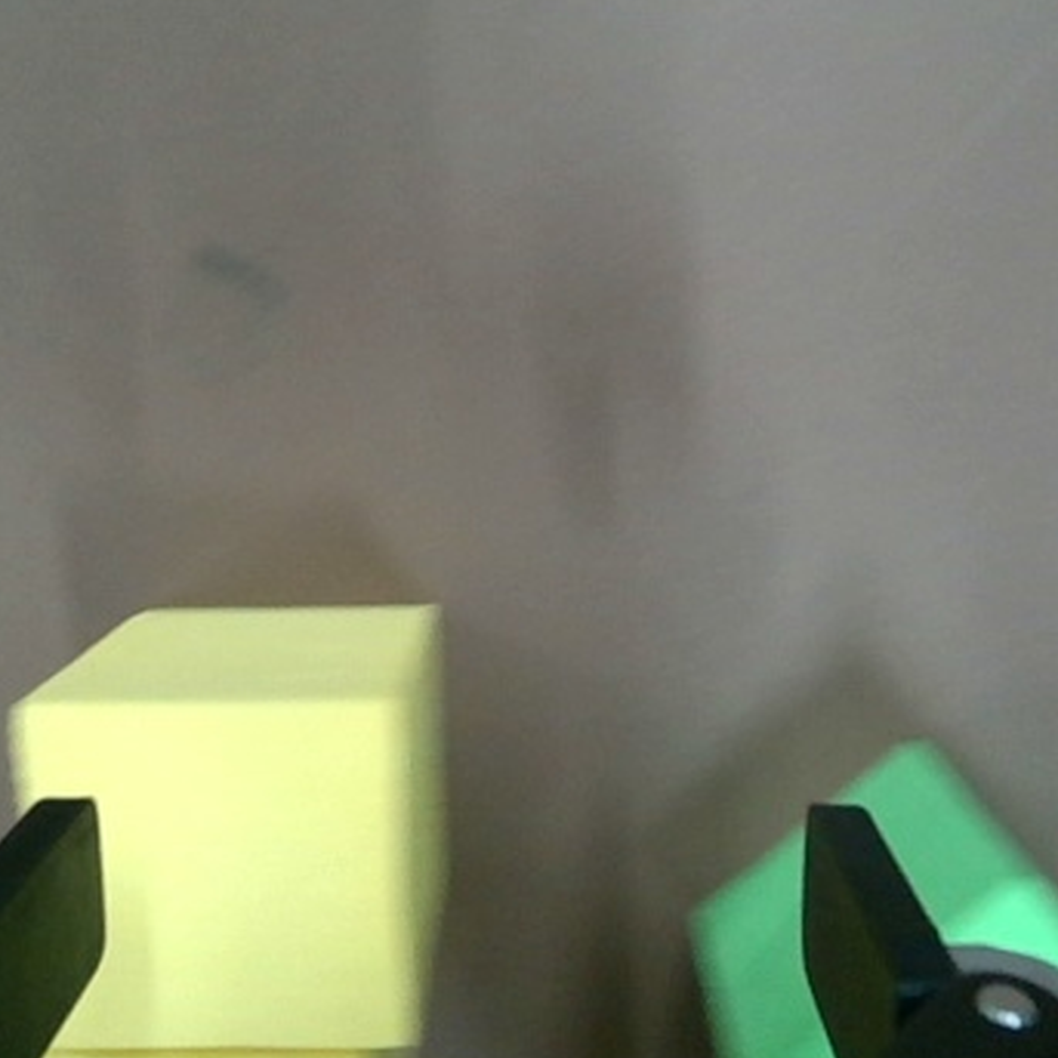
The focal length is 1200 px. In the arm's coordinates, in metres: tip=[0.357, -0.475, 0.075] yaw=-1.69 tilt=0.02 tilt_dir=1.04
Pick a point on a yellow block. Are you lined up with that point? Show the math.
Yellow block: pixel (254, 748)
Where the gripper would land: (484, 686)
Gap right in the picture: about -0.034 m
Gap up in the picture: about 0.008 m (as if seen from straight overhead; perspective puts the point's pixel below the landing spot)
Picture right, in the arm's axes = (cos(yaw), sin(yaw)) = (cos(-1.69), sin(-1.69)) = (-0.119, -0.993)
Picture up, in the arm's axes = (-sin(yaw), cos(yaw)) = (0.993, -0.119)
Move = gap right * picture right + gap up * picture up = -0.034 * (-0.119, -0.993) + 0.008 * (0.993, -0.119) = (0.012, 0.033) m
Goal = tip + move = (0.357, -0.475) + (0.012, 0.033) = (0.369, -0.442) m
Length of the move = sqrt(0.012^2 + 0.033^2) = 0.035 m
Lined up (within 0.02 m)? 0.035 >= 0.02, so no
